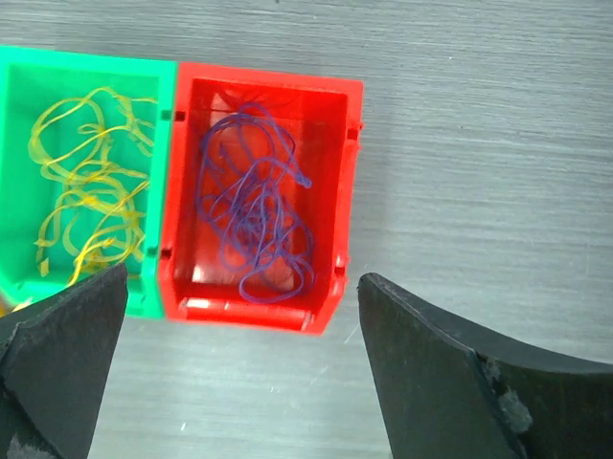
Input: Tell me the along-axis distance from the gripper's tips to the red plastic bin at (312, 104). [millimetres] Format: JSON
Output: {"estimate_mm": 175}
Input: Relative to the gripper, how far over to the left or right is the red plastic bin at (312, 104), in millimetres? Format: JSON Positive means right.
Output: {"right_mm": 48}
